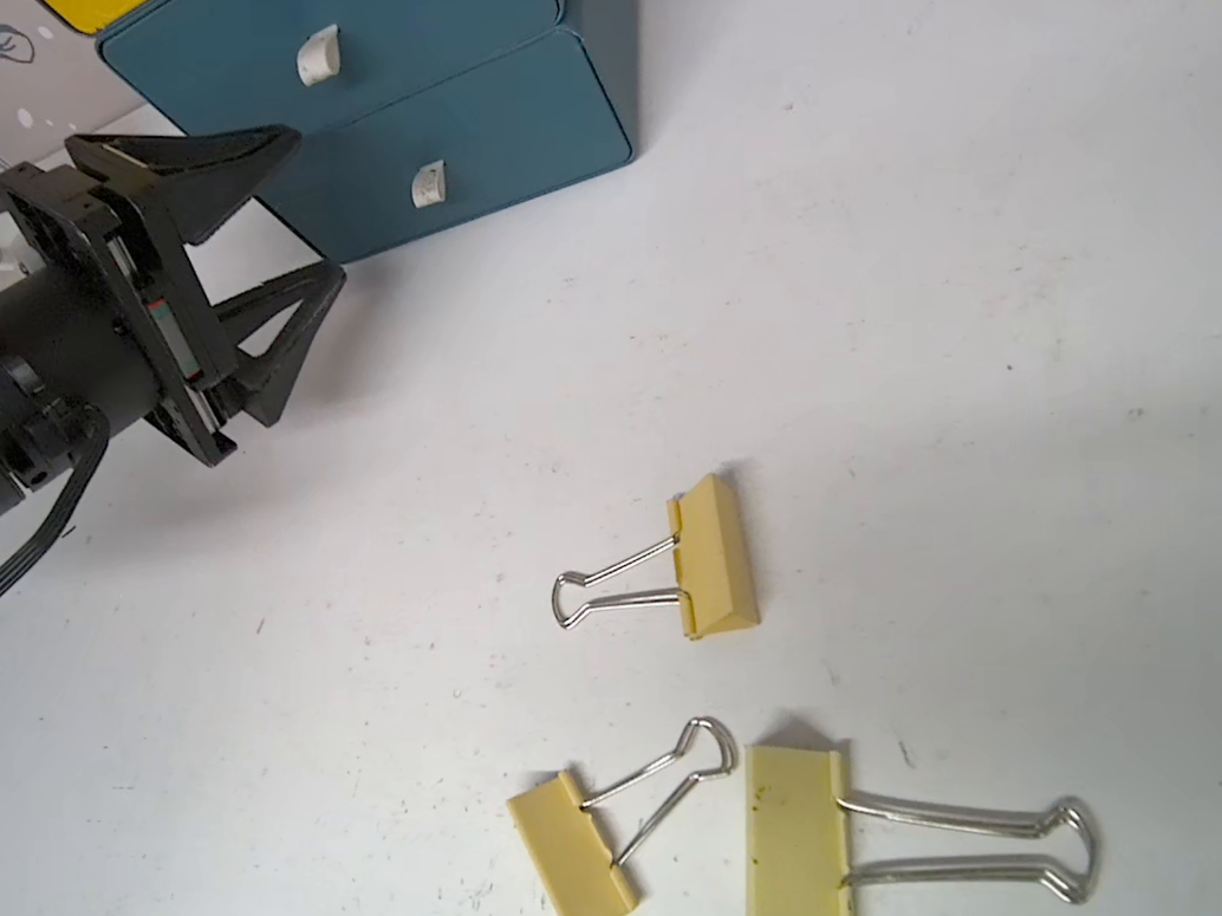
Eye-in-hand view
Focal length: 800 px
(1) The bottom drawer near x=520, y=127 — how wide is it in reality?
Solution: Looks like 67 millimeters.
